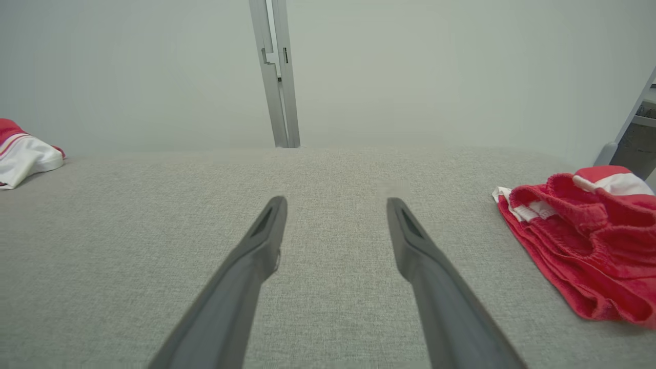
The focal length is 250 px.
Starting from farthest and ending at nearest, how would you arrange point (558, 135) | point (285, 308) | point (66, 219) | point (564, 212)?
point (558, 135) > point (66, 219) > point (564, 212) > point (285, 308)

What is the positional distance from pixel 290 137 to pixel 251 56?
0.765 feet

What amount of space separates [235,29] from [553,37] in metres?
0.77

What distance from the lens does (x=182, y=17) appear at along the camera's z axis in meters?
0.58

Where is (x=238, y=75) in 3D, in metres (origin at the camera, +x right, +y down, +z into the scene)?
(-0.232, -0.281, 0.656)

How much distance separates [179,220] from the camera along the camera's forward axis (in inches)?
10.99

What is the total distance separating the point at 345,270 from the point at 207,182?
23.2cm

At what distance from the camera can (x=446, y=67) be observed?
2.071ft

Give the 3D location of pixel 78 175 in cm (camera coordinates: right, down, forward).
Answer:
(-39.8, -1.3, 38.8)

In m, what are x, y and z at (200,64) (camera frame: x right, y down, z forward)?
(-0.327, -0.305, 0.643)

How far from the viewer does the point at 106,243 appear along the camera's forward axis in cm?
25.3

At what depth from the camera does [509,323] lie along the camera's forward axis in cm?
17.8

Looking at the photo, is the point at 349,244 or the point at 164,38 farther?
the point at 164,38

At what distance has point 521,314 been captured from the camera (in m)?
0.18

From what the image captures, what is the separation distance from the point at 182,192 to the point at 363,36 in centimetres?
53.2

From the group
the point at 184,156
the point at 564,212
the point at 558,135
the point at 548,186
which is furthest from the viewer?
the point at 558,135

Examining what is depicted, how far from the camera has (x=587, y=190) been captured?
0.698 ft

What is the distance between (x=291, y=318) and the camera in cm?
18.7

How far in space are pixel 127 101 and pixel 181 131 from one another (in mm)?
159

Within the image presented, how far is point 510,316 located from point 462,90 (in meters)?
0.63

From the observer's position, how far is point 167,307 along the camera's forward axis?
19.6 cm

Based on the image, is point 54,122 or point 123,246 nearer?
point 123,246

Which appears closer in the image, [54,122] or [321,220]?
[321,220]
